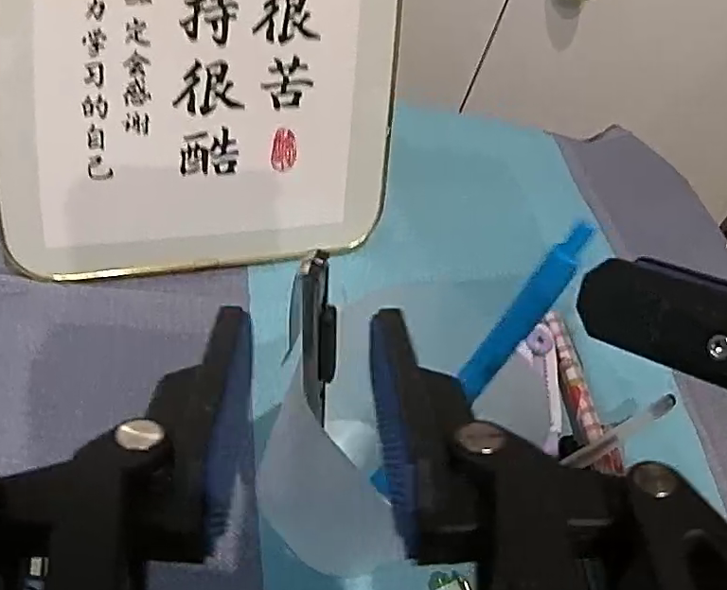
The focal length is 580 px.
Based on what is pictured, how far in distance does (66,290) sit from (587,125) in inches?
24.81

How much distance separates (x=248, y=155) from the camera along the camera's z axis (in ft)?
0.841

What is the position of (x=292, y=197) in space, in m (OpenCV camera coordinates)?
(-0.034, -0.047, 0.277)

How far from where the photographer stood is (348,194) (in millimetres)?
292

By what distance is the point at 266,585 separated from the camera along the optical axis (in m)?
0.197

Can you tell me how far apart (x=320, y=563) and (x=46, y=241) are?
178 millimetres

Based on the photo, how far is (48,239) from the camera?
23.1 centimetres

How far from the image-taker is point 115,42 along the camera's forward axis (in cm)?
20.5

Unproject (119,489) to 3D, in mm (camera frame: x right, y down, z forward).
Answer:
(-31, 27, 70)

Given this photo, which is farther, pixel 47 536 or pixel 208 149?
pixel 208 149

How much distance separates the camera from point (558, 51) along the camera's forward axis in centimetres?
58.2

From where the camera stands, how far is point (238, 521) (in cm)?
20.9

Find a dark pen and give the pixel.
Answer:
(313, 338)

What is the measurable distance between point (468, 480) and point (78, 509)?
0.053m

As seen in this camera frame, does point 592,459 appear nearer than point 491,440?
No

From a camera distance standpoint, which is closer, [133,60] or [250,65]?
[133,60]

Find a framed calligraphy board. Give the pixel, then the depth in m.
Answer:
(201, 26), 0.218 m

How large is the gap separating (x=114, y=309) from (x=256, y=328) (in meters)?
0.066

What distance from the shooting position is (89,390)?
0.221 meters

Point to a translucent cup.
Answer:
[329,493]
